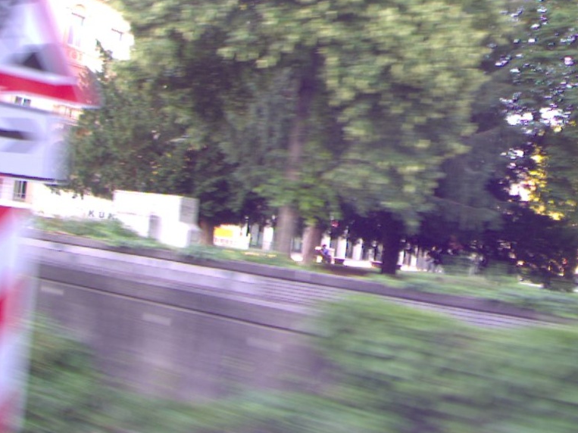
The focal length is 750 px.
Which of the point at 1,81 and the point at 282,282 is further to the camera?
the point at 282,282

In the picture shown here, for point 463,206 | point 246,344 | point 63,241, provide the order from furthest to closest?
point 463,206 > point 63,241 > point 246,344

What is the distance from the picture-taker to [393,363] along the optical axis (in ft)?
10.2

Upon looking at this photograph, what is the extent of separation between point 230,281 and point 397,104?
4894 millimetres

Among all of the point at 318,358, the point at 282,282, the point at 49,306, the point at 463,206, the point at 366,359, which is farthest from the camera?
the point at 463,206

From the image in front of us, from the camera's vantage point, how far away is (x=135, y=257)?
10094mm

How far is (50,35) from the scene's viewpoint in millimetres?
3595

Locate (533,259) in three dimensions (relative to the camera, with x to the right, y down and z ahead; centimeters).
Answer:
(1068, 178, 3141)

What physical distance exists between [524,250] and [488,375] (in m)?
30.7

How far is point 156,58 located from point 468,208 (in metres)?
13.8

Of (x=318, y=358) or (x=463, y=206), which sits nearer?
(x=318, y=358)

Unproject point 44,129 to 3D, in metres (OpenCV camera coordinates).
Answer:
(-1.08, -0.37, 3.60)

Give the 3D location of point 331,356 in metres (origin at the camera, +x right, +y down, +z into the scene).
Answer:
(0.20, 0.61, 3.35)

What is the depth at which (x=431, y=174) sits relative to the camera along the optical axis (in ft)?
49.0

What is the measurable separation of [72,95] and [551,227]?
92.6 feet

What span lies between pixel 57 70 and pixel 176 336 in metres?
1.40

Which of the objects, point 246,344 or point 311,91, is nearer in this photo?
point 246,344

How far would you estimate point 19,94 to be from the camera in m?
3.52

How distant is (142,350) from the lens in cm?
423

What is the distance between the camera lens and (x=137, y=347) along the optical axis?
4.26 m

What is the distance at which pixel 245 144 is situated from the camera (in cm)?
2258

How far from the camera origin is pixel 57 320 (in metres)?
4.48

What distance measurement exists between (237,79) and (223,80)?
13.8 inches
